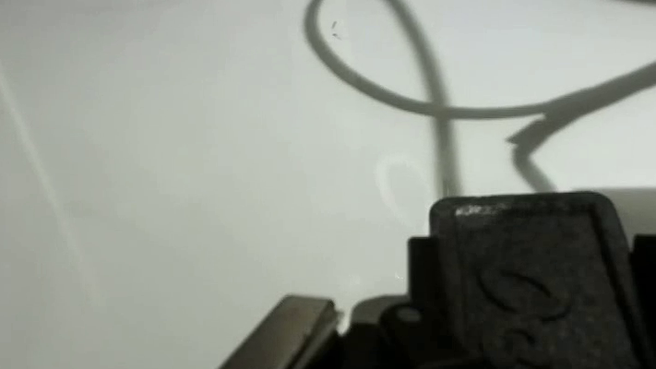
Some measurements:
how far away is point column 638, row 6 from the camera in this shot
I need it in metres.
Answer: Point column 638, row 6 sits about 0.373 m away.
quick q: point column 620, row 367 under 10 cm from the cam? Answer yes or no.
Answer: no
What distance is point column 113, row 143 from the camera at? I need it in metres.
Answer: About 0.320 m.
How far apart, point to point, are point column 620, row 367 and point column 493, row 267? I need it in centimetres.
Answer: Approximately 3.7 cm.
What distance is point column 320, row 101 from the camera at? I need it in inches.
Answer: 12.8 in or so.
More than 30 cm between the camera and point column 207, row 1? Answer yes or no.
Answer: yes
